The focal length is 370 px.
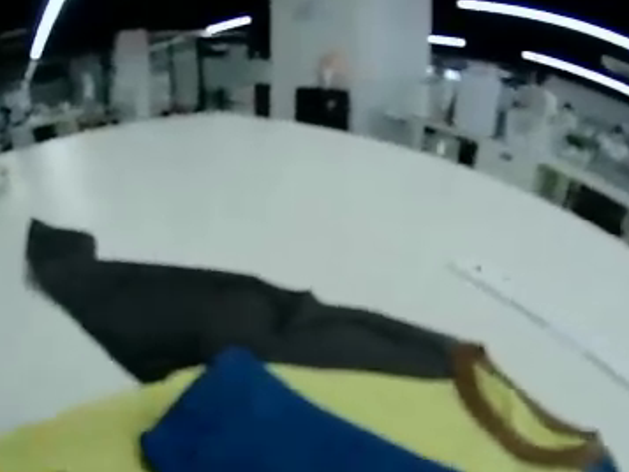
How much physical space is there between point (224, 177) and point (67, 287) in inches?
15.15

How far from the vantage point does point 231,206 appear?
492 millimetres

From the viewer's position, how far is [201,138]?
3.348 ft

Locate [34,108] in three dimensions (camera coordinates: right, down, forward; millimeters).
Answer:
(-3648, -2008, 3834)

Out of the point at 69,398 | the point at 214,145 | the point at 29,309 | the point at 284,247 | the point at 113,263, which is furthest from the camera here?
the point at 214,145

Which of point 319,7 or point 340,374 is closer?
point 340,374

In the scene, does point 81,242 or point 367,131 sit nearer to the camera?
point 81,242

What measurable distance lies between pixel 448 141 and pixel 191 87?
4066 millimetres

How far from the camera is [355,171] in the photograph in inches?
28.98

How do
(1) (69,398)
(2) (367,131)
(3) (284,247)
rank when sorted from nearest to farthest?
(1) (69,398) → (3) (284,247) → (2) (367,131)

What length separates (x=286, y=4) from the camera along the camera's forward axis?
8.508ft

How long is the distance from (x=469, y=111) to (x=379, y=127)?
77.9 centimetres

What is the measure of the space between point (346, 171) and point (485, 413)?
58.3cm

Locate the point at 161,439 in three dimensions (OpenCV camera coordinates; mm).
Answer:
(-77, 104, 157)

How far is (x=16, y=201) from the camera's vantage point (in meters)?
0.511

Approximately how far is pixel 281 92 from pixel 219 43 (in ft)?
9.466

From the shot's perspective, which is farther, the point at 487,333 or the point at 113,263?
the point at 113,263

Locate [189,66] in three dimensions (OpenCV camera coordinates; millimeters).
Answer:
(-1727, -2668, 5005)

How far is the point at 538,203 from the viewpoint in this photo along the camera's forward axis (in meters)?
0.772

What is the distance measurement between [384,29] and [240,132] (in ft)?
6.698

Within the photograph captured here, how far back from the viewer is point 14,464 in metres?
0.121

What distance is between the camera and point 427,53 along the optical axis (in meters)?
2.896

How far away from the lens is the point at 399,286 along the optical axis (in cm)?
34.2
